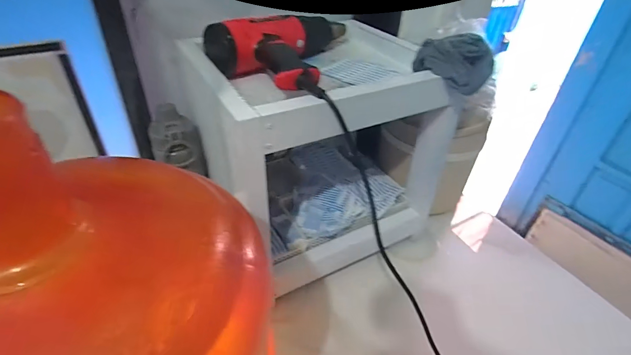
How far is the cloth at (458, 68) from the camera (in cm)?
49.3
